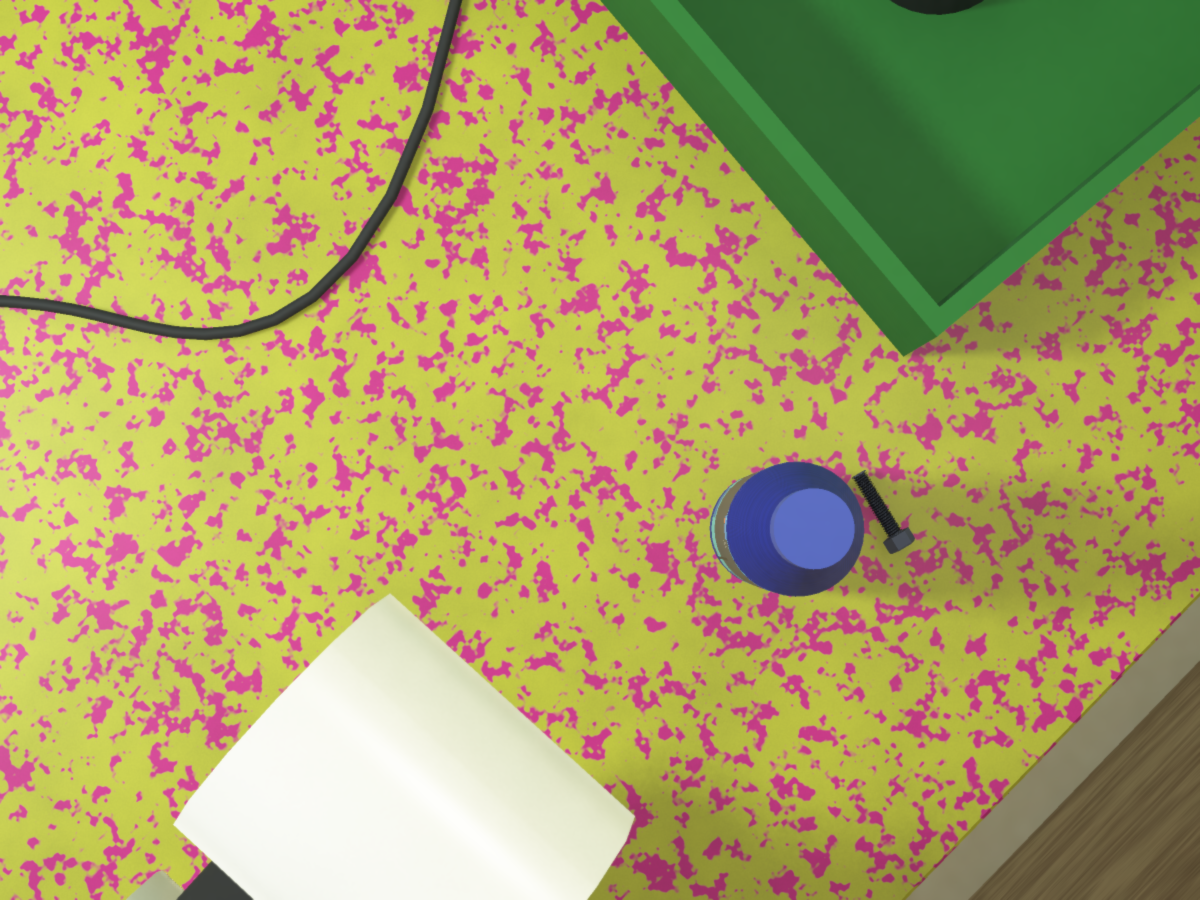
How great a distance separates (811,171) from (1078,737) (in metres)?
1.10

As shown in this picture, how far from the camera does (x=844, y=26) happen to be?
734 millimetres

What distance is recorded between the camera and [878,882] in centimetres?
71.4

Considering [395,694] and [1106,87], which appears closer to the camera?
[395,694]

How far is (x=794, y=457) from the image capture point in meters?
0.72

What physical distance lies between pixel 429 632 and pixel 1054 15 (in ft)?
1.78

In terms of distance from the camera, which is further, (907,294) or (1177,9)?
(1177,9)

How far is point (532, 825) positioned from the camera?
11.96 inches

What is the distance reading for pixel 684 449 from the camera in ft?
2.38

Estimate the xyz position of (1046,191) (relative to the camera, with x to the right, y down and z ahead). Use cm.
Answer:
(21.7, -12.6, 72.9)

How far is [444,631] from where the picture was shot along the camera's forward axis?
722 millimetres

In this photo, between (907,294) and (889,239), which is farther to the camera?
(889,239)

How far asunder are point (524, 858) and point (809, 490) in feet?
0.92

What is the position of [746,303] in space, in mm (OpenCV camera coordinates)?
(71, -71, 730)

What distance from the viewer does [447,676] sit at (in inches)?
12.50

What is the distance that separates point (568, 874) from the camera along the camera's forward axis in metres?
0.30

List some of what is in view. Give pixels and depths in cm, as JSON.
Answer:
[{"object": "bottle", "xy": [788, 529], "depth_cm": 55.6}]

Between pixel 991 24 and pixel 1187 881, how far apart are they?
80.9 centimetres
